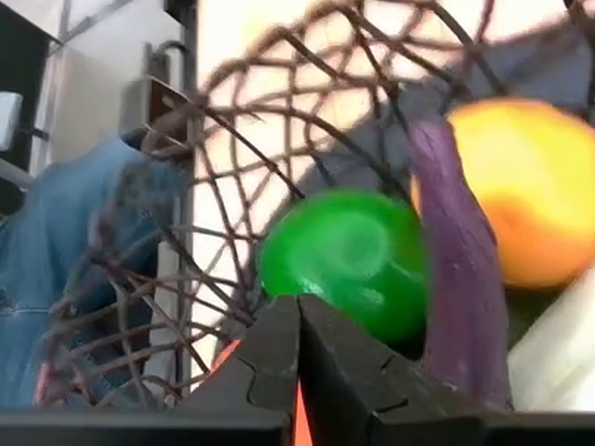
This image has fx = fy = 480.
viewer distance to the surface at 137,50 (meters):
1.802
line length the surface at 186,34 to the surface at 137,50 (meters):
1.603
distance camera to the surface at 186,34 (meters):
0.381
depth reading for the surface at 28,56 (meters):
1.974
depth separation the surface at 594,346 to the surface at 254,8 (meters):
0.224
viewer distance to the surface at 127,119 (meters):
0.306
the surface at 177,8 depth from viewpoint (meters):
0.398
